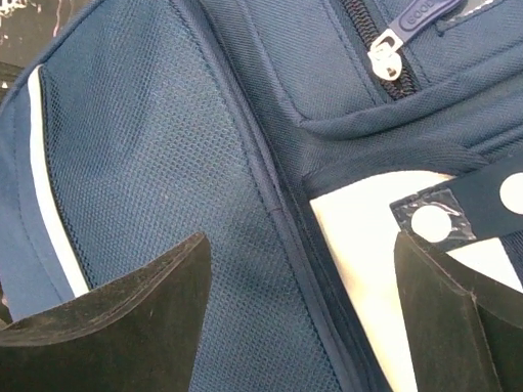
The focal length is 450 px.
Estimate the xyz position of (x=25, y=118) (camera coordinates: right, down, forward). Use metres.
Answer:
(-0.112, -0.037, 0.223)

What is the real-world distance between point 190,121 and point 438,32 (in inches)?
3.87

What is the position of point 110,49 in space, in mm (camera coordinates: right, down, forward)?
(-63, -62, 192)

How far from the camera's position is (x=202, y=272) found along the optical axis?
0.452 ft

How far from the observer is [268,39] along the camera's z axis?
0.547 ft

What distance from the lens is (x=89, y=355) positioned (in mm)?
69

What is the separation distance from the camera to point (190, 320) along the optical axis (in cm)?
12.3

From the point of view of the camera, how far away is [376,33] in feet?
0.493

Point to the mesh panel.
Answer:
[152, 158]

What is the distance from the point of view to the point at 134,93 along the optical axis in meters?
0.188

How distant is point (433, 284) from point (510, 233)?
62mm

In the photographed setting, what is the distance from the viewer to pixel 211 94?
174 millimetres

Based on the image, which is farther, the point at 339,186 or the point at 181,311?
the point at 339,186

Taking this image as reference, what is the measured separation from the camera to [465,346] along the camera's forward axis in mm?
80

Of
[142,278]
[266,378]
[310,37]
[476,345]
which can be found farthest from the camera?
[266,378]

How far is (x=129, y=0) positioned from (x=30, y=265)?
0.134 meters

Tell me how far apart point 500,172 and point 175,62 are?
0.128 m

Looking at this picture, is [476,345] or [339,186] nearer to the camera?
[476,345]
